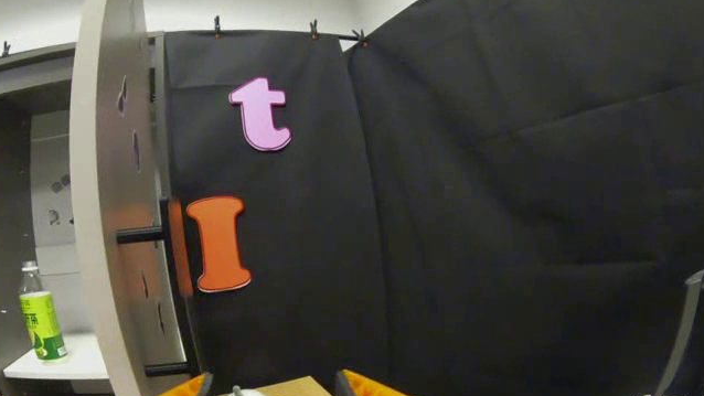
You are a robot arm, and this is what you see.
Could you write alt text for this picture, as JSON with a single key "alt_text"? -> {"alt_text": "Two colorful cut-out letters on a black cloth backdrop beside an open cabinet with a bottle on its shelf."}
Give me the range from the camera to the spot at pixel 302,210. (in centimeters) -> 118.7
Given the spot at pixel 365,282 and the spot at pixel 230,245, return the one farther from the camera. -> spot at pixel 365,282
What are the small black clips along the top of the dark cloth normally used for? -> Holding fabric in place
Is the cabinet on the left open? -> Yes, its door is standing open.
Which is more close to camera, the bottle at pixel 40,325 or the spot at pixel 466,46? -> bottle at pixel 40,325
